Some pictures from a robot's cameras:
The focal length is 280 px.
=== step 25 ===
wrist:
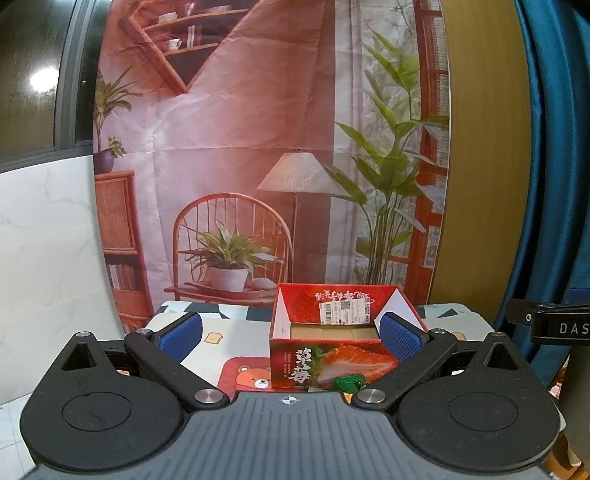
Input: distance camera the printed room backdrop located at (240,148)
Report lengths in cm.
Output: 77.8 centimetres
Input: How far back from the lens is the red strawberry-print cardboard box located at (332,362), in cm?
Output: 46.6 centimetres
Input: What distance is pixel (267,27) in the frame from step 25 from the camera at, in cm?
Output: 63.9 centimetres
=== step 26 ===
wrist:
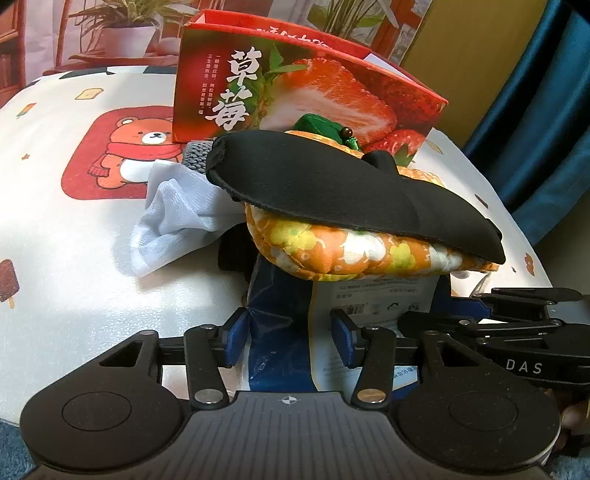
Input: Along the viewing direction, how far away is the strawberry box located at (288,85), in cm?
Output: 22.9 centimetres
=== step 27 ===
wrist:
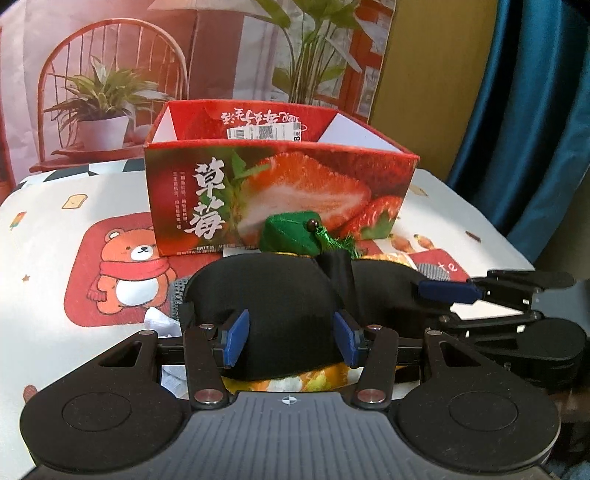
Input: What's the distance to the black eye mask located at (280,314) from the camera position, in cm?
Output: 14.6 centimetres
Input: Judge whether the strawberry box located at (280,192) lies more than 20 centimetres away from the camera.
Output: Yep
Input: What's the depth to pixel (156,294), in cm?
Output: 24.2 centimetres
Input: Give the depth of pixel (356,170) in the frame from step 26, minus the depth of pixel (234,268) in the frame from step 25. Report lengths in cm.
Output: -77.1 centimetres
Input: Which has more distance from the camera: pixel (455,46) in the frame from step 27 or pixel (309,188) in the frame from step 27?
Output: Pixel (455,46) in the frame from step 27
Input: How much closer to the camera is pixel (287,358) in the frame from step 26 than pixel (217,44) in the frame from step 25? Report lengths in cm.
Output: 51.1 centimetres
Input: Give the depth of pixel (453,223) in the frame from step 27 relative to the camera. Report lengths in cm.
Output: 45.5 centimetres
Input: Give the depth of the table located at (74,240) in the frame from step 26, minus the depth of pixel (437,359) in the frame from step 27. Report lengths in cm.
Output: 8.7 centimetres
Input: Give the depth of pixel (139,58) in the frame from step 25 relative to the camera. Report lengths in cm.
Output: 66.9 centimetres
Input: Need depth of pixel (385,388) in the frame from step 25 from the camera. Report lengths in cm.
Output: 6.2 centimetres
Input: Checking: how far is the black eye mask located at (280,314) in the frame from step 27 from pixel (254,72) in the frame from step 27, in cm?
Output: 61.8 centimetres
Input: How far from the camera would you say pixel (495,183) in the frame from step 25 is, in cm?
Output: 66.4 centimetres
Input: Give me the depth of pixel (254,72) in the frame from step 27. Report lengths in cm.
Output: 56.0 centimetres
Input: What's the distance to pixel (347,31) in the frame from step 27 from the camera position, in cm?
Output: 52.7 centimetres
